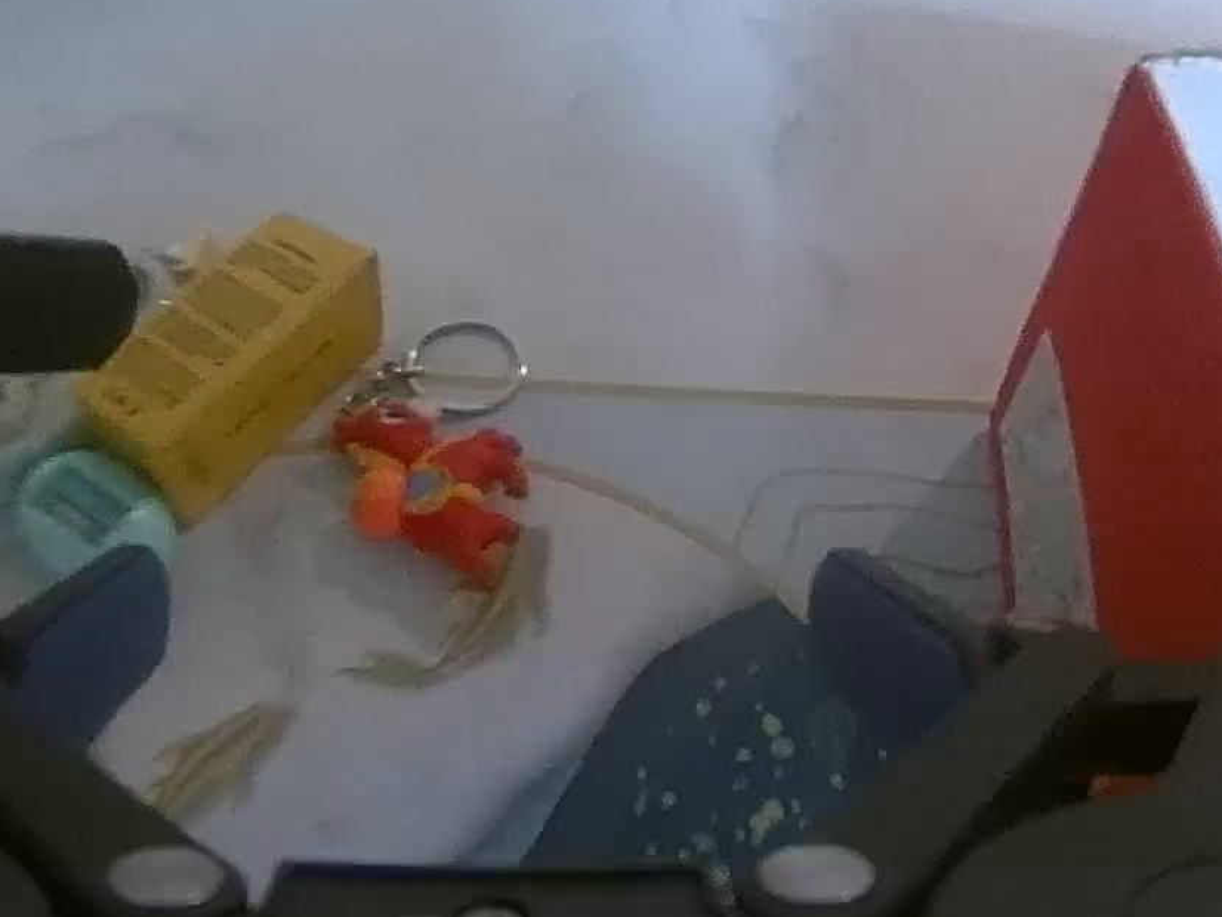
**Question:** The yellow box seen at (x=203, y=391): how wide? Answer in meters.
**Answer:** Approximately 0.041 m

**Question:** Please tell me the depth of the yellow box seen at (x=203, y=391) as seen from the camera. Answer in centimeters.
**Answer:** Approximately 23.4 cm

